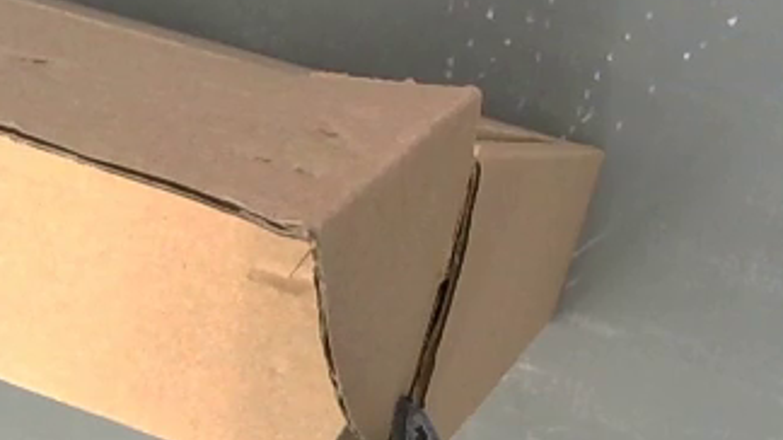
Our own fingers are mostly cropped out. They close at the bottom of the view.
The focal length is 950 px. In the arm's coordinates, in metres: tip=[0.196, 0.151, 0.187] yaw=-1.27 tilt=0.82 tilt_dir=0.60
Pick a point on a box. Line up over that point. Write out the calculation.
Box: at (216, 247)
Spot straight below the gripper: (471, 367)
Gap right in the image ≈ -0.024 m
Gap up in the image ≈ 0.027 m
Image right, in the arm's axes = (cos(yaw), sin(yaw)) = (cos(-1.27), sin(-1.27)) = (0.296, -0.955)
Image up, in the arm's axes = (-sin(yaw), cos(yaw)) = (0.955, 0.296)
Move = gap right × image right + gap up × image up = -0.024 × (0.296, -0.955) + 0.027 × (0.955, 0.296) = (0.019, 0.031) m
Target = tip + move = (0.196, 0.151) + (0.019, 0.031) = (0.215, 0.182) m
Length of the move = √(0.019² + 0.031²) = 0.036 m
Already lined up (within 0.02 m)? 0.036 ≥ 0.02, so no
